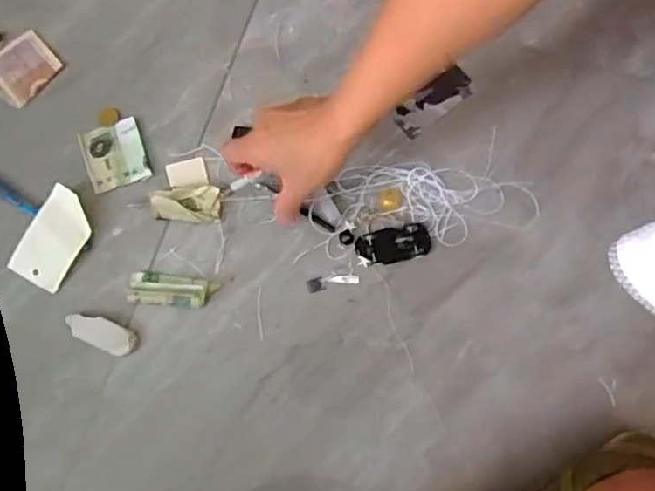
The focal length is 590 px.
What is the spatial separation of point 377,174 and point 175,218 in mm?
189

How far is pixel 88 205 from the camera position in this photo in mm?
535

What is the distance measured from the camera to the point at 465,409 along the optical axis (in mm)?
503

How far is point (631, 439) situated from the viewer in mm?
463

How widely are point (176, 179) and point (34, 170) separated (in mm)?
135

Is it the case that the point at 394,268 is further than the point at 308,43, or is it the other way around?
the point at 308,43

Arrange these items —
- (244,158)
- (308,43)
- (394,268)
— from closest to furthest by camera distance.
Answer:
(244,158)
(394,268)
(308,43)

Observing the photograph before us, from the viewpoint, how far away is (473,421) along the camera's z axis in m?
0.500

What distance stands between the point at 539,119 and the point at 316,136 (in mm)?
250

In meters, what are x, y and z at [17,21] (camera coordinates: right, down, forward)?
(-0.306, -0.222, 0.581)

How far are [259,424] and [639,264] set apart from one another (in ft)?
1.068

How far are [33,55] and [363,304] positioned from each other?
0.400 m

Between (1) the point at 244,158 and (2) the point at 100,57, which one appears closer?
(1) the point at 244,158

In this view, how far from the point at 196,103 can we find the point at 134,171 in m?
0.091

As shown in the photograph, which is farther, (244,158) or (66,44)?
(66,44)

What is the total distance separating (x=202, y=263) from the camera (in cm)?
53.1

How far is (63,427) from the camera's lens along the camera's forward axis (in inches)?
19.77

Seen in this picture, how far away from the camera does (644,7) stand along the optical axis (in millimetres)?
585

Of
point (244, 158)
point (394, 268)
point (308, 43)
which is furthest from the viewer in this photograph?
point (308, 43)

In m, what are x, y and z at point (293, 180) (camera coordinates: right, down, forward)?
(-0.026, -0.051, 0.457)

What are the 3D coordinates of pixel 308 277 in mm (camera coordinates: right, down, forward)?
(-17, 29, 528)

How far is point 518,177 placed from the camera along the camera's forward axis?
0.550 m

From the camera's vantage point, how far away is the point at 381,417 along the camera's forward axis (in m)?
0.501
